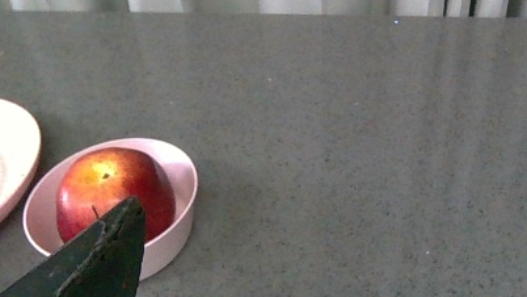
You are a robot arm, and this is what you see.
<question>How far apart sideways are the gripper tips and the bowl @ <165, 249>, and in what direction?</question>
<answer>11.4 centimetres left</answer>
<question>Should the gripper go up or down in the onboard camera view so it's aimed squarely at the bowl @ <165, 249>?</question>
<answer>down</answer>
